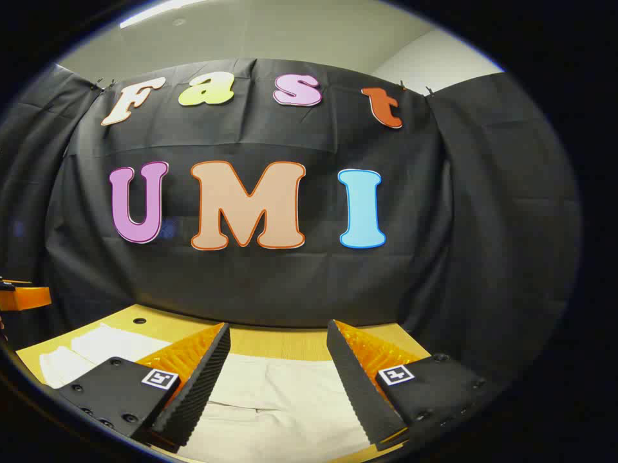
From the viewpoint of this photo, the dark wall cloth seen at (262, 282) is six hundred thirty-one millimetres away.
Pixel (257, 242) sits six hundred fifteen millimetres from the camera.
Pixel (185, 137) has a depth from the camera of five hundred thirty-nine millimetres.
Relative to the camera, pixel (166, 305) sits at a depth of five hundred ninety-four millimetres.
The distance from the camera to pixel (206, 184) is five hundred fifty-eight millimetres.
